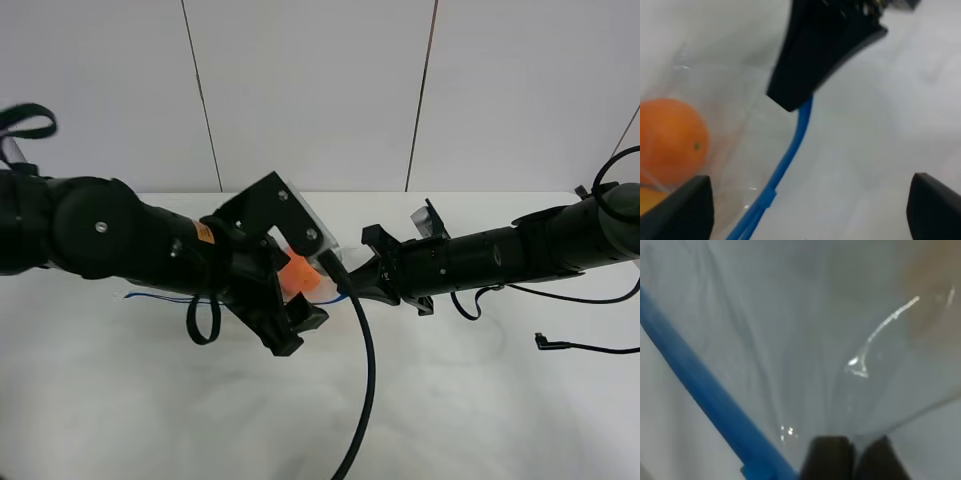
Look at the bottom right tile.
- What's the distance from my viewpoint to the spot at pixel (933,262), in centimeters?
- Its depth is about 26.5cm.
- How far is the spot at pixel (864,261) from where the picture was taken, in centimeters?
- Roughly 30.4cm from the viewpoint.
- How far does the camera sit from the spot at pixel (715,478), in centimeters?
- Roughly 49.8cm from the viewpoint.
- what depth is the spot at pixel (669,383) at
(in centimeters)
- 57.3cm, roughly.
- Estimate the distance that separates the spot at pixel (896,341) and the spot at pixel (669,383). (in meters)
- That's roughly 0.324m.
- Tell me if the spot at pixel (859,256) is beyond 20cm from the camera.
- yes
